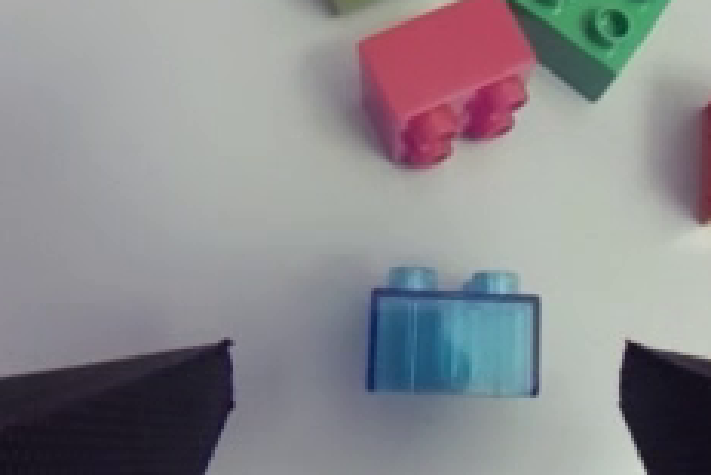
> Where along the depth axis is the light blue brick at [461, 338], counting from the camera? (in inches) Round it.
5 inches.
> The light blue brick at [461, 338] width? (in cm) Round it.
2 centimeters.
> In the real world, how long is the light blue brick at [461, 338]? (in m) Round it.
0.03 meters.
